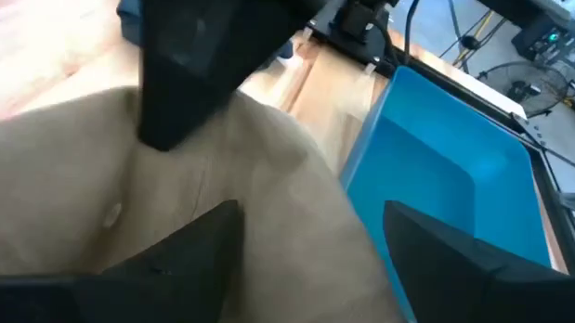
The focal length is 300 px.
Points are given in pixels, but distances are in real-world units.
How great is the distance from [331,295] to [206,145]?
70 millimetres

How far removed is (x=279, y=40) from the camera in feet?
0.275

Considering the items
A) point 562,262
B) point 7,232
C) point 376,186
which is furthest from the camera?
point 562,262

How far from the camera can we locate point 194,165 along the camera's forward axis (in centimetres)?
11.7

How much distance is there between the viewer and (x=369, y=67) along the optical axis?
1.456 feet

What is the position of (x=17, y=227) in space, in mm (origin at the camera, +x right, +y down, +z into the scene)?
(-76, 19, 84)

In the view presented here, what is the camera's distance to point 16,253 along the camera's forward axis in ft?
0.273

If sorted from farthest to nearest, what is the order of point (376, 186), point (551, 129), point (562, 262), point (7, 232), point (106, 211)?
point (551, 129) → point (562, 262) → point (376, 186) → point (106, 211) → point (7, 232)

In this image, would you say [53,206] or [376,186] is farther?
[376,186]

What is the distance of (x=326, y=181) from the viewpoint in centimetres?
10.4

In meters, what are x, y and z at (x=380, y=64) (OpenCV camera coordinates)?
(0.139, -0.146, 0.451)

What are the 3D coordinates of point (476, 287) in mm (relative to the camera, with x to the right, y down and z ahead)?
(40, 27, 63)

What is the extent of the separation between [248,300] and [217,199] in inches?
1.50

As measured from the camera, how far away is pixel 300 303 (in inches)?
3.48

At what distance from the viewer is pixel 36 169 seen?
0.291 ft

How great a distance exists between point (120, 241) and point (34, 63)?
232 millimetres

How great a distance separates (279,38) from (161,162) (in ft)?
0.217

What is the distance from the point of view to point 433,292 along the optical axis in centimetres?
7.8

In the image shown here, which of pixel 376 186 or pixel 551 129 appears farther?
pixel 551 129

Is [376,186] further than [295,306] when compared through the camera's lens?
Yes

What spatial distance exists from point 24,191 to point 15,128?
0.020 metres

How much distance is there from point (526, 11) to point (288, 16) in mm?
803

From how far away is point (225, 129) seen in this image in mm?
118
